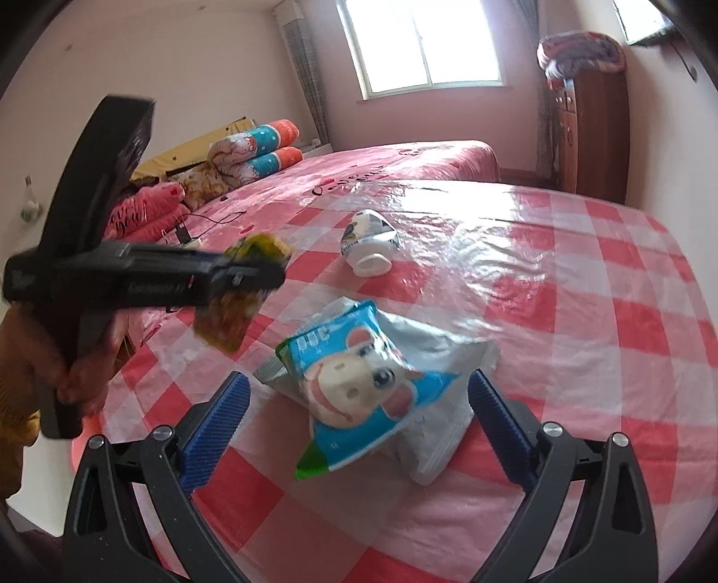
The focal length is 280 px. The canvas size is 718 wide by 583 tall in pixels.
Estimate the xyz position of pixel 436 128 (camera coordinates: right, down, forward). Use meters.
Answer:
(0.714, -1.598, 2.204)

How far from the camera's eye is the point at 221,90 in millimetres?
1874

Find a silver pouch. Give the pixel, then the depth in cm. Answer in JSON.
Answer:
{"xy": [440, 359], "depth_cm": 14.9}

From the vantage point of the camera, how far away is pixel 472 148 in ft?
3.836

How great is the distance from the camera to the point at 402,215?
1.164 ft

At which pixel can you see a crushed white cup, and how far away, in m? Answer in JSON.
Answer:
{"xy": [370, 245], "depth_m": 0.260}

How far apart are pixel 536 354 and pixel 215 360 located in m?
0.262

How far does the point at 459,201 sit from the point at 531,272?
0.177 meters

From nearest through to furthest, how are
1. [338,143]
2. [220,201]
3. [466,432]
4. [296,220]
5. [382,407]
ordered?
[382,407]
[466,432]
[296,220]
[220,201]
[338,143]

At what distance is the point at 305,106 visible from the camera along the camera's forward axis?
2.602m

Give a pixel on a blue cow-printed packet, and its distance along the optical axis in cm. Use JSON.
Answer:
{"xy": [359, 381], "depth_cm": 10.9}

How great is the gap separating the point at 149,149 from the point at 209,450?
2569mm

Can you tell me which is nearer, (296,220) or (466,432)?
(466,432)

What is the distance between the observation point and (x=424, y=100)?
2.085m

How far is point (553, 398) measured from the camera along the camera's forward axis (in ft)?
0.415

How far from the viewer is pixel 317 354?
5.42 inches

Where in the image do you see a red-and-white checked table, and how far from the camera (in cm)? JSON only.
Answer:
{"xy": [584, 278], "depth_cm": 18.7}

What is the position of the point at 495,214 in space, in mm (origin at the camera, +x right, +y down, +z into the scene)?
(166, -102, 304)

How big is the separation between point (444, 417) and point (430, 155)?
121.3 cm

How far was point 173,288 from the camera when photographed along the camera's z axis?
0.098m

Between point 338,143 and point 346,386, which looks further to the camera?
point 338,143
